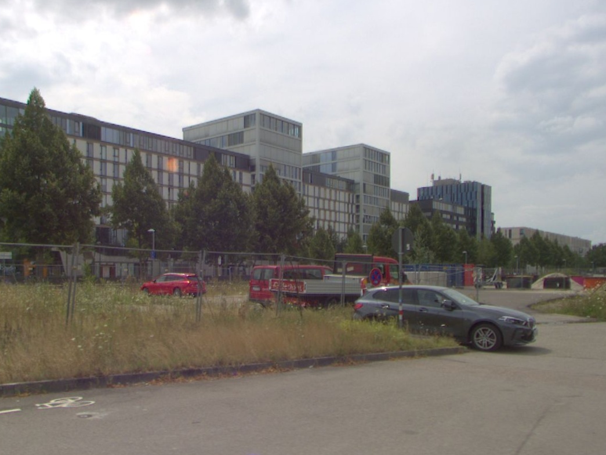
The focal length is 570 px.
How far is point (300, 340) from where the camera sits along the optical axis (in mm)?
10679

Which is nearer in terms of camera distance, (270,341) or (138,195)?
(270,341)

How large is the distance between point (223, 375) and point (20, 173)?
113 feet

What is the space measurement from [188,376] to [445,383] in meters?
4.03

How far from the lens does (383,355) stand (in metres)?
11.5

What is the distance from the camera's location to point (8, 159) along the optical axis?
3787 centimetres

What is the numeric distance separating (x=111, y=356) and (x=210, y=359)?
5.21 ft

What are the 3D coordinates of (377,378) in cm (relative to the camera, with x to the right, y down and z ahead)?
(119, 238, 955)

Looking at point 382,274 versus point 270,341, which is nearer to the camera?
point 270,341

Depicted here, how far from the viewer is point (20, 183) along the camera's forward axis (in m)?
38.2

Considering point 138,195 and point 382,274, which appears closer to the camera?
point 382,274

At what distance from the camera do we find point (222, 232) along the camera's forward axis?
177ft

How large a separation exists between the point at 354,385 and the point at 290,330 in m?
2.72

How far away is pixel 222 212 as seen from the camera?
2157 inches

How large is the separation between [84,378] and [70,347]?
74 cm

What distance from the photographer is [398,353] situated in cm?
1189

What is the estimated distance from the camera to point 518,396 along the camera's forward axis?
8.53 metres

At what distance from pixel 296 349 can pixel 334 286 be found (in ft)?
36.9

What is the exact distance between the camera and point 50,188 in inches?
1473

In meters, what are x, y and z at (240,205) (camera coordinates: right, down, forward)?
(-6.46, -2.19, 58.36)

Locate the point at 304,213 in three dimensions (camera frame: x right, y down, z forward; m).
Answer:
(-0.06, -1.47, 65.15)

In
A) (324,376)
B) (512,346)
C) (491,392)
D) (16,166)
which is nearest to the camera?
(491,392)

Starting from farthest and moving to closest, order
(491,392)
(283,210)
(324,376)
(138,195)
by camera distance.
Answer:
(283,210) → (138,195) → (324,376) → (491,392)
